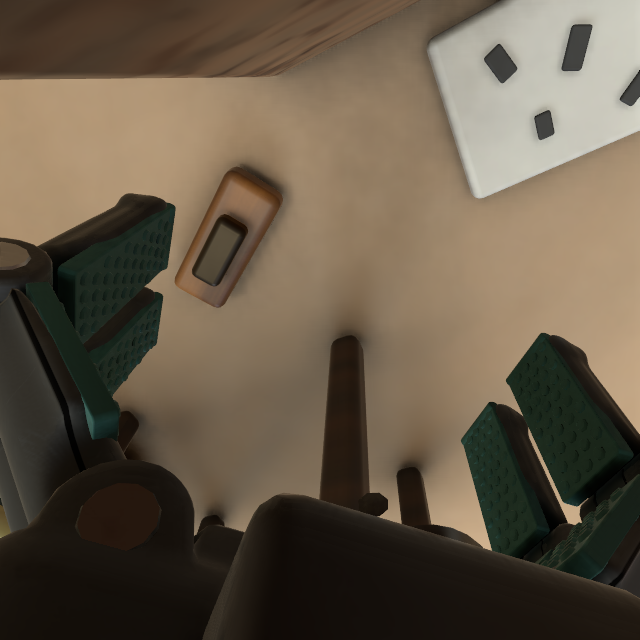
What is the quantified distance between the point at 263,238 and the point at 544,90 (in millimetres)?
240

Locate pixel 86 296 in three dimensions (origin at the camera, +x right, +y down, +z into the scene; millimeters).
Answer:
(-47, -5, 85)

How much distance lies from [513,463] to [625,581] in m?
0.06

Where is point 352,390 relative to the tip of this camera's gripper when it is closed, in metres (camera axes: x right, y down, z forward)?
(0.021, 0.052, 0.207)

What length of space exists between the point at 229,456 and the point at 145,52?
0.50 metres

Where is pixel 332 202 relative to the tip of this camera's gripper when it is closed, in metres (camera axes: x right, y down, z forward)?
(0.005, -0.105, 0.224)

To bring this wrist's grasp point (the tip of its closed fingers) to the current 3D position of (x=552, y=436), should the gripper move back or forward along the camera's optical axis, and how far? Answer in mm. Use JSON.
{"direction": "back", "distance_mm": 27}

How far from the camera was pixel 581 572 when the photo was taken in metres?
0.06

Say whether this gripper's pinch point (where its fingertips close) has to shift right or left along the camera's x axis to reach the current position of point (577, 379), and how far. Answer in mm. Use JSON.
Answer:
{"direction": "right", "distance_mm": 61}

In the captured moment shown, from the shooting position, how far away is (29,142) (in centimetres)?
35.1

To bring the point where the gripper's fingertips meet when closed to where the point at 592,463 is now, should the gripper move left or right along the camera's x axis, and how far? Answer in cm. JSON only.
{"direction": "right", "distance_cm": 5.5}

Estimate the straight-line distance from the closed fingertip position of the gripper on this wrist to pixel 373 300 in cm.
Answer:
27.3

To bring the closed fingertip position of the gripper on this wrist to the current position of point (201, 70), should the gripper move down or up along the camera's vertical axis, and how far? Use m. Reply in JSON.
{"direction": "up", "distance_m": 0.088}

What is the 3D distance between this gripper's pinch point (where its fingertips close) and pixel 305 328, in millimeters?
289

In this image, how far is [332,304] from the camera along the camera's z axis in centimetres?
40.8

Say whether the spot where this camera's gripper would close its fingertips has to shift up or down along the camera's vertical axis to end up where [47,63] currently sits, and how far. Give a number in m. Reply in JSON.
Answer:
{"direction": "up", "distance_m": 0.047}

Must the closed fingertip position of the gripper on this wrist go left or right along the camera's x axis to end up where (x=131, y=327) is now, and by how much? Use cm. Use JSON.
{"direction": "left", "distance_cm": 5.8}

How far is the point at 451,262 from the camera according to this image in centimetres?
38.0

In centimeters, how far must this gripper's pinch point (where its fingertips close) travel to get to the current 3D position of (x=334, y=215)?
24.8

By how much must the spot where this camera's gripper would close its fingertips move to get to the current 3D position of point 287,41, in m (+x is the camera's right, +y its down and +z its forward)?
(-0.019, -0.117, 0.034)
